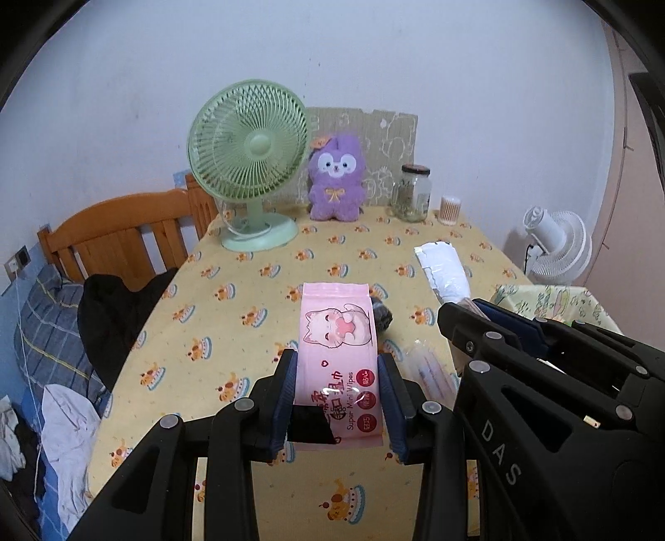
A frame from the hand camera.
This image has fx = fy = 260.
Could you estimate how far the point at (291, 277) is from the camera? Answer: 16.3in
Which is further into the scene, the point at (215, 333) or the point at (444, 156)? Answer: the point at (444, 156)
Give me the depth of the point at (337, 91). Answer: 19.6in
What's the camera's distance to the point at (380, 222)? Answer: 23.8in
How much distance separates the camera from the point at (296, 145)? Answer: 15.4in
